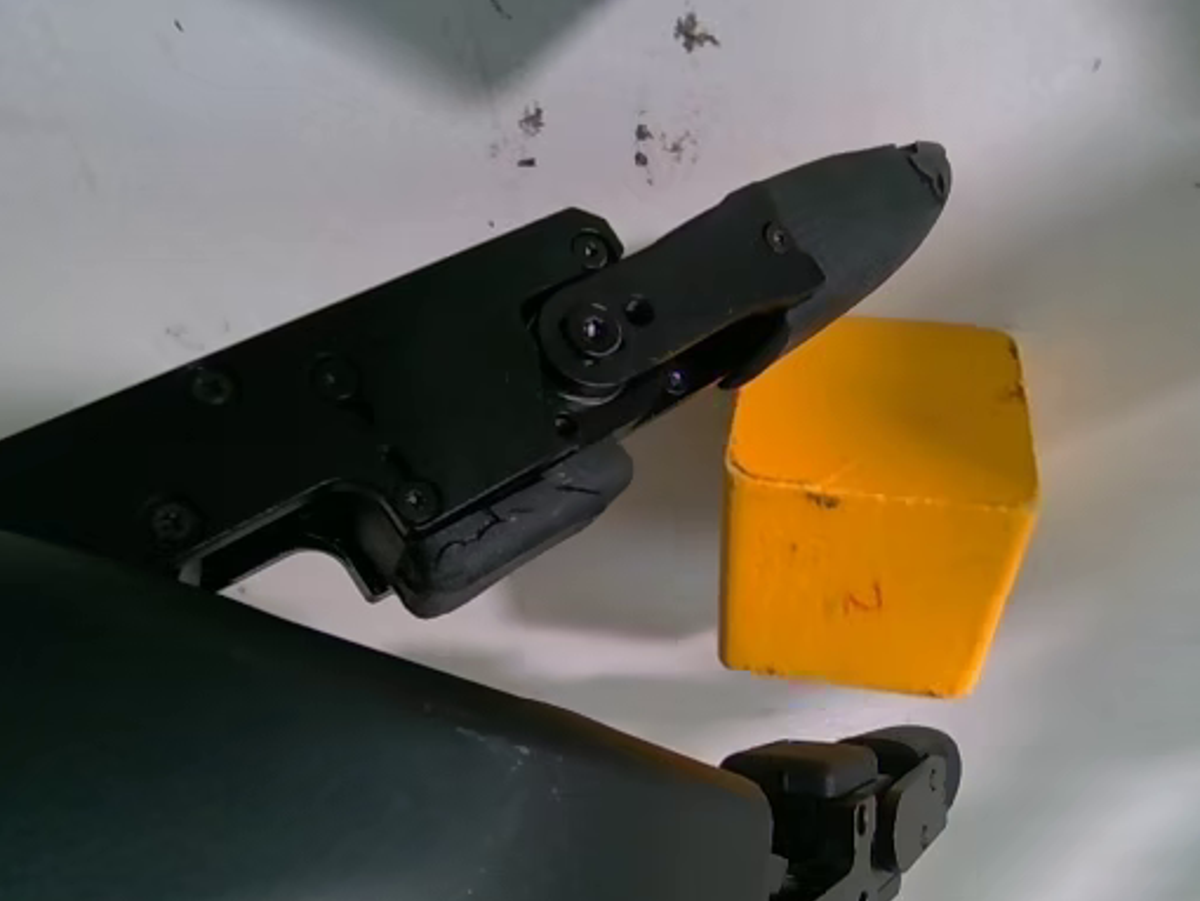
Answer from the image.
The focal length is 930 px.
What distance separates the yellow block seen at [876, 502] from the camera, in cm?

Roughly 13.8 cm

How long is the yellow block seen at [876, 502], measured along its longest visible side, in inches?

Roughly 2.6 in

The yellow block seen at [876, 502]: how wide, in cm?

Roughly 4.6 cm

